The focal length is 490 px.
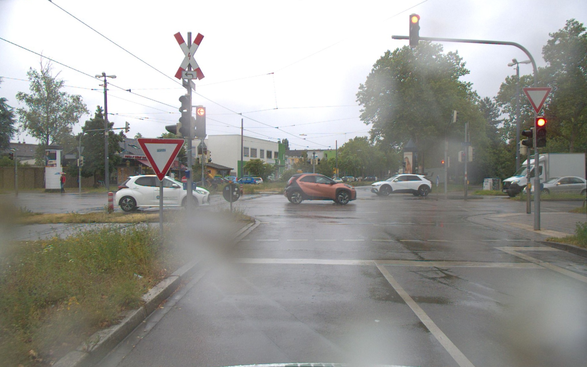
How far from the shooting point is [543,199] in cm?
2882

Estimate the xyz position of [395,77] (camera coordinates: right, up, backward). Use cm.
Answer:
(1155, 1156, -5841)

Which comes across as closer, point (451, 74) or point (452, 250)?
point (452, 250)

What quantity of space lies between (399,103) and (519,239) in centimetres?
4310

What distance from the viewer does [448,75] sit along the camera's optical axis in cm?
5707

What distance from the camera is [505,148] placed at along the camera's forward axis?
14.7 m

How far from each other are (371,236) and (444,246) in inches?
83.6

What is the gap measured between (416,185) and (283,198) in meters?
15.9

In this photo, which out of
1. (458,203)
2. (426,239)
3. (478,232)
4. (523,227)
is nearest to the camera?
(426,239)

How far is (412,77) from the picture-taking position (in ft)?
180

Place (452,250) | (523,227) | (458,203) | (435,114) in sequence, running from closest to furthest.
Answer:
(452,250)
(523,227)
(458,203)
(435,114)

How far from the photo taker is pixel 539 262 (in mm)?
9057

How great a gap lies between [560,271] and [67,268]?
7849mm

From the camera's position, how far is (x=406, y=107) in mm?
54139

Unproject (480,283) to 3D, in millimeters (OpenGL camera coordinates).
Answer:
(2682, -1449, -7280)

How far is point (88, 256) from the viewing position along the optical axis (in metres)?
7.83

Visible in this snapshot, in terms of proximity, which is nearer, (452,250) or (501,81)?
(452,250)

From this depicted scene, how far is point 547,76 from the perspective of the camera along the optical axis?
43.5 metres

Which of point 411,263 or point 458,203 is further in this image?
point 458,203

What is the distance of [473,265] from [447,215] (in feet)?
36.3

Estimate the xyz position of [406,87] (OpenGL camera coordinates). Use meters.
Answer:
(12.22, 10.06, -55.99)

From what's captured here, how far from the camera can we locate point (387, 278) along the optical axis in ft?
24.6

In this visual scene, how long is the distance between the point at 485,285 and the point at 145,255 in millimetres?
5444
